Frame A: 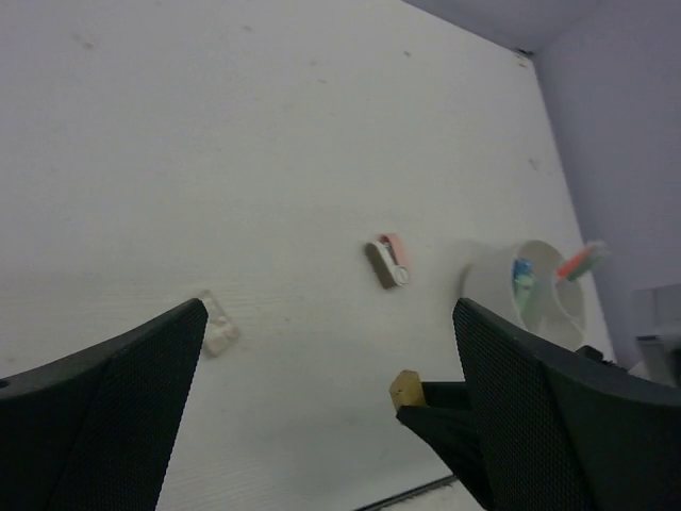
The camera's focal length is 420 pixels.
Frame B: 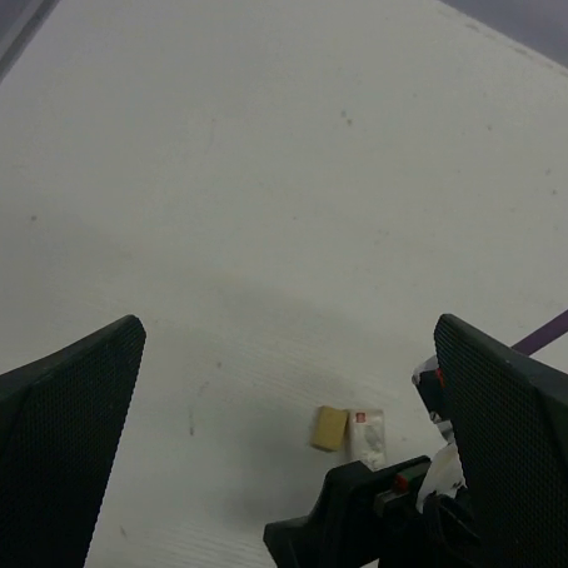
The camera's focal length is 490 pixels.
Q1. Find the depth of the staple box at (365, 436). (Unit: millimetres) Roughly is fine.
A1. 402 millimeters.

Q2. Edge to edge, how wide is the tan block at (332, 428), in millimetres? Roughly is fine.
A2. 28 millimeters.

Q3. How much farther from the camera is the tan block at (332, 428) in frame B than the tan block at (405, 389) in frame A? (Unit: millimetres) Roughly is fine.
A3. 125 millimeters.

